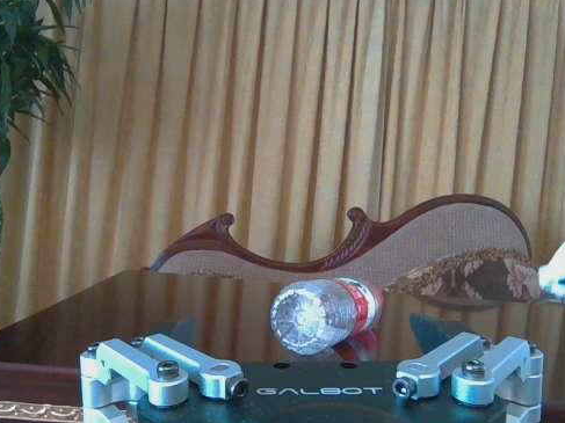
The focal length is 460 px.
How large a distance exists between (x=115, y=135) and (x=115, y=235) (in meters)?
0.545

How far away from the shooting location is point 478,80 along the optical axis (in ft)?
8.603

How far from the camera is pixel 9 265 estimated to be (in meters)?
2.399

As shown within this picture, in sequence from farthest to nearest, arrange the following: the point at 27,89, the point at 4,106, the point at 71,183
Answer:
the point at 71,183
the point at 27,89
the point at 4,106

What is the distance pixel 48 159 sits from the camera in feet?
7.989

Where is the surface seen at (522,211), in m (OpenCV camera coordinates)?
(1.391, 0.000, 2.638)

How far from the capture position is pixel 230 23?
8.178 ft

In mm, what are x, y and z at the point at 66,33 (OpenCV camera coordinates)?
(-1143, -947, 2412)

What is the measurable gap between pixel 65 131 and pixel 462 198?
2.039 m

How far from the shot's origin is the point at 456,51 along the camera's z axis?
8.566 feet

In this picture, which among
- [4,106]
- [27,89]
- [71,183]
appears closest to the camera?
[4,106]

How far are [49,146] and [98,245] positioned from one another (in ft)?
1.924

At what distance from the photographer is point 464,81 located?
2618 millimetres

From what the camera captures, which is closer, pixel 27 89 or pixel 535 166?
pixel 27 89

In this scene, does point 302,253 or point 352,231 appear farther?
point 302,253

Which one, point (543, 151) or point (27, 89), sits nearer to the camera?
point (27, 89)

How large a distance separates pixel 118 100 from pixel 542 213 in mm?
2478

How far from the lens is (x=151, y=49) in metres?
2.464

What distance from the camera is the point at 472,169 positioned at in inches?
103.43

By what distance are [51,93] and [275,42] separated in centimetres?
116.9

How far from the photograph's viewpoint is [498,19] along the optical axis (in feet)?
8.626

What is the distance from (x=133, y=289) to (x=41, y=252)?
2.108 m

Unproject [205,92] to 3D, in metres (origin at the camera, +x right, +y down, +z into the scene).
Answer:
(-0.416, -0.650, 2.487)
